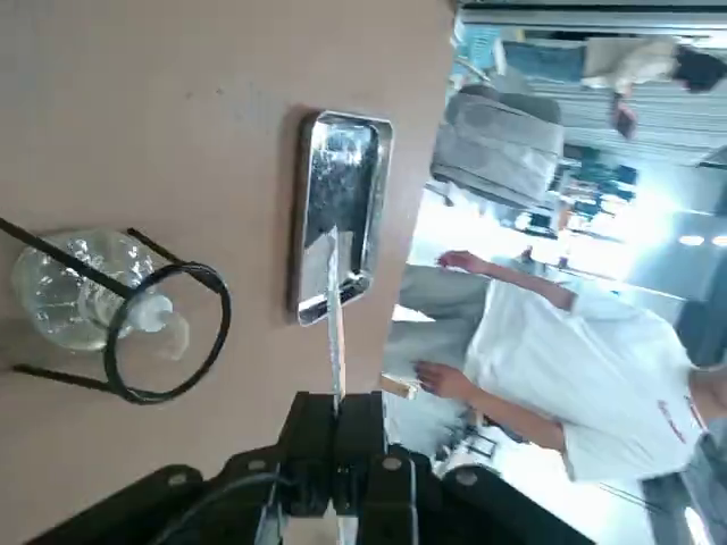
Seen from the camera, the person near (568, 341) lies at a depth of 42.8 inches.
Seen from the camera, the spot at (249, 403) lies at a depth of 21.0 inches.
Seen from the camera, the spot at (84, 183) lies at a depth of 11.7 inches.
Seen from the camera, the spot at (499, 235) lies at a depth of 219.4 inches.
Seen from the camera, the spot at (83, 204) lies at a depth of 11.8 inches.
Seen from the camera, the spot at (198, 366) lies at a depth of 17.3 inches.
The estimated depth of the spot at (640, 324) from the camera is 43.2 inches.
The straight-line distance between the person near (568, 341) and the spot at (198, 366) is 36.9 inches.
